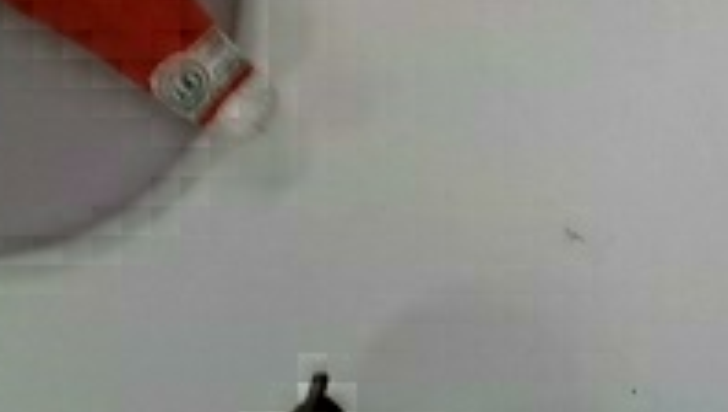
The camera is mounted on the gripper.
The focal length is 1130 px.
**what depth is the point at (685, 178) at
Report lengths in millimeters.**
487

**what depth is the point at (612, 27) at
Report lengths in millimeters.**
489

**what depth is the point at (413, 218) at
Report lengths in millimeters.**
488

**what depth is the point at (637, 68) at
Report lengths in millimeters.**
490

